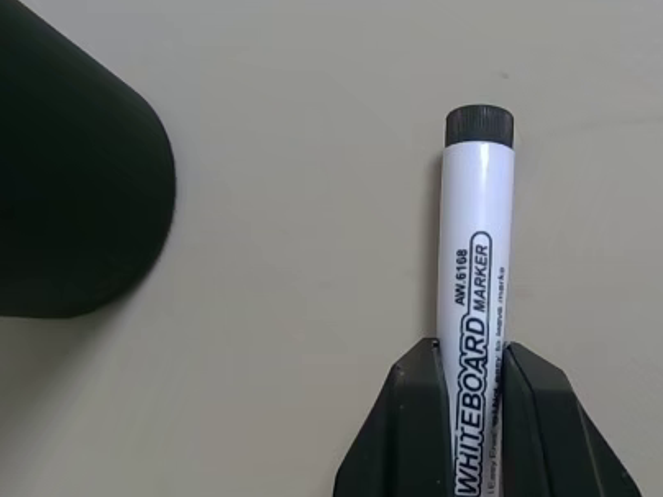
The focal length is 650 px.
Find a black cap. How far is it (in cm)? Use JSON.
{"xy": [478, 122], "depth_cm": 13.0}
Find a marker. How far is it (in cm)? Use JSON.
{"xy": [478, 155], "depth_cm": 12.9}
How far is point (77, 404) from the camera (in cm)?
15.8
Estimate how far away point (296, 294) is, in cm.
14.5
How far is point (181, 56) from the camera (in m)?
0.159
